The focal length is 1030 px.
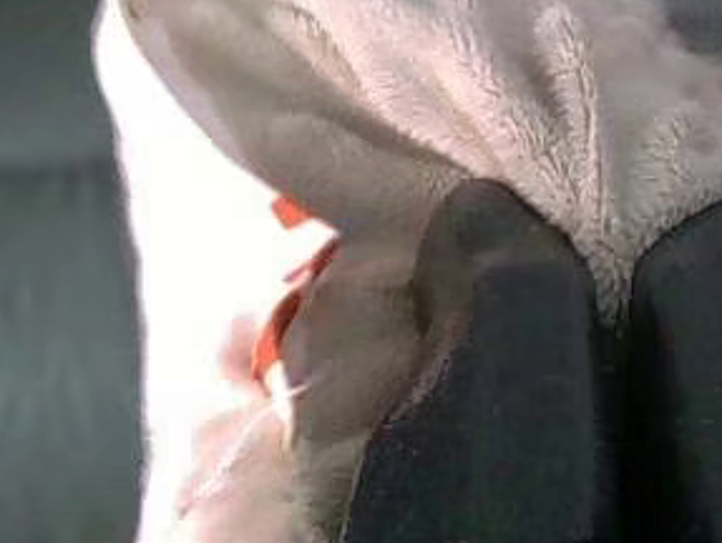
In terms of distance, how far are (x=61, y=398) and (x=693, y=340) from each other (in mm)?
581

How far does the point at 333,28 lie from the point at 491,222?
41 mm

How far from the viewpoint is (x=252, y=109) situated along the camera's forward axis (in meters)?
0.125

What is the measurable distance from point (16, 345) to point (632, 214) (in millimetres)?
584

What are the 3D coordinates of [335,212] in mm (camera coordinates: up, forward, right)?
(6, 112, -2)

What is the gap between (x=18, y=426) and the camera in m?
0.614

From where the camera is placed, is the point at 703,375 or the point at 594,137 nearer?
the point at 703,375

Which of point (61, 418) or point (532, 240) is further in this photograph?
point (61, 418)

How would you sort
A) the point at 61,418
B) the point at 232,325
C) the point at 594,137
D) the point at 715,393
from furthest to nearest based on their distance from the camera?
the point at 61,418
the point at 232,325
the point at 594,137
the point at 715,393

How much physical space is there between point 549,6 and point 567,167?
0.026 meters

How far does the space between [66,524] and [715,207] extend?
60.7 cm

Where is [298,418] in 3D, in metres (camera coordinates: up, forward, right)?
(-0.013, 0.097, -0.005)

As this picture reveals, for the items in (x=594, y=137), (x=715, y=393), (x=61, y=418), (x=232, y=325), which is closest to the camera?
(x=715, y=393)

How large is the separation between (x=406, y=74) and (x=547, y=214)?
0.027 meters

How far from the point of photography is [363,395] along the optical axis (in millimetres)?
99

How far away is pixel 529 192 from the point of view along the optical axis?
91 mm

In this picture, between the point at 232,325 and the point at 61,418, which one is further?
the point at 61,418

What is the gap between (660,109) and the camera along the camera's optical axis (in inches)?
3.77

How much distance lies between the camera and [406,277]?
105 mm

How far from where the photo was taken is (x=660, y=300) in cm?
7.6

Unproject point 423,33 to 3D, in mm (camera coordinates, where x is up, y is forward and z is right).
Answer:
(25, 106, 7)

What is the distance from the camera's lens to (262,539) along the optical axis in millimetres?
86

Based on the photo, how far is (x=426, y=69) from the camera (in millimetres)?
106
